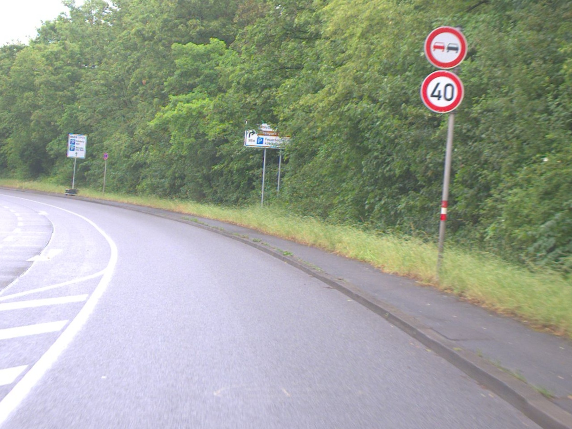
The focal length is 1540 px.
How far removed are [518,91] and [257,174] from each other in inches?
1529

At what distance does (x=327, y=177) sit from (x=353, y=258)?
66.4ft

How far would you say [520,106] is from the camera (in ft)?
78.7

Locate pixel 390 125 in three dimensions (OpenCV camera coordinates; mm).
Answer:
(2337, -1966, 34419)

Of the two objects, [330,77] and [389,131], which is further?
[330,77]

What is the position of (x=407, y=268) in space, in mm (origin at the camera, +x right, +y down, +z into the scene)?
(1968, 870, 25027)

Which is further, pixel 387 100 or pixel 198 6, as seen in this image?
pixel 198 6

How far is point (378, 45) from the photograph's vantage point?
118 feet

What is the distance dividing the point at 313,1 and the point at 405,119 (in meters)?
17.2

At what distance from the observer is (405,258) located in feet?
84.9

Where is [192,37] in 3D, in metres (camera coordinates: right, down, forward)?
(-4.59, -8.64, 75.56)

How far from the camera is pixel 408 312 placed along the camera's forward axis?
1703 cm

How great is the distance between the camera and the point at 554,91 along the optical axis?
25.9 metres

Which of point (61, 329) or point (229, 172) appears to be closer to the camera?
point (61, 329)

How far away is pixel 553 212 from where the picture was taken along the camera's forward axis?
2271 cm

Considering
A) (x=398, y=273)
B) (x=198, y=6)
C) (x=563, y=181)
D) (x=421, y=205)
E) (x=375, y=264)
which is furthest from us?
(x=198, y=6)

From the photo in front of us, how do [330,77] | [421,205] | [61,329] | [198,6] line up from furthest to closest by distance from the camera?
[198,6] > [330,77] > [421,205] > [61,329]

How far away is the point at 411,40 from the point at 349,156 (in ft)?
32.1

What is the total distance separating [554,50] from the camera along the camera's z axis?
88.4 feet

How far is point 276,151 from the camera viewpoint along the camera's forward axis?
6247 centimetres

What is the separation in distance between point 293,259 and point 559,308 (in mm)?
14631

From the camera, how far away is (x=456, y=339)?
14.5m

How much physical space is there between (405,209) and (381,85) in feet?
14.7
